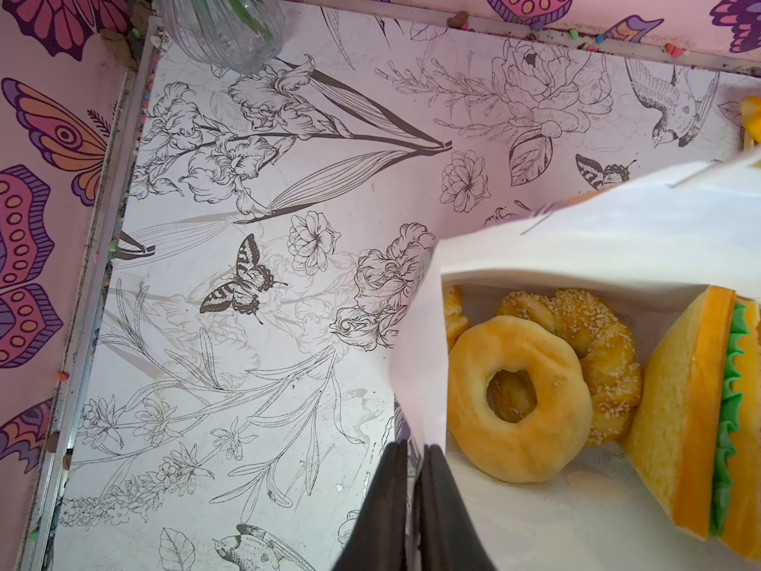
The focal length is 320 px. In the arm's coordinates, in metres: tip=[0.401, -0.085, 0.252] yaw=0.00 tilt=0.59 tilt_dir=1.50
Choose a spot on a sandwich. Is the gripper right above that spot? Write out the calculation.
Sandwich: at (725, 419)
Where the gripper would land: (408, 362)
Offset right in the image ≈ 0.147 m
Offset up in the image ≈ -0.004 m
Image right, in the arm's axes = (cos(yaw), sin(yaw)) = (cos(0.00), sin(0.00)) = (1.000, 0.000)
Image up, in the arm's axes = (-sin(yaw), cos(yaw)) = (0.000, 1.000)
Move = offset right × image right + offset up × image up = 0.147 × (1.000, 0.000) + (-0.004) × (0.000, 1.000) = (0.147, -0.004) m
New position = tip + move = (0.401, -0.085) + (0.147, -0.004) = (0.548, -0.089) m
Length of the move = √(0.147² + (-0.004)²) = 0.147 m
Lined up (within 0.02 m)? 0.147 ≥ 0.02, so no
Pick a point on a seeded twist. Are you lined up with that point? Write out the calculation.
Seeded twist: at (600, 340)
Where the gripper would land: (408, 362)
Offset right in the image ≈ 0.109 m
Offset up in the image ≈ 0.028 m
Image right, in the arm's axes = (cos(yaw), sin(yaw)) = (cos(0.00), sin(0.00)) = (1.000, 0.000)
Image up, in the arm's axes = (-sin(yaw), cos(yaw)) = (0.000, 1.000)
Move = offset right × image right + offset up × image up = 0.109 × (1.000, 0.000) + 0.028 × (0.000, 1.000) = (0.109, 0.028) m
New position = tip + move = (0.401, -0.085) + (0.109, 0.028) = (0.510, -0.057) m
Length of the move = √(0.109² + 0.028²) = 0.113 m
Lined up (within 0.02 m)? 0.113 ≥ 0.02, so no
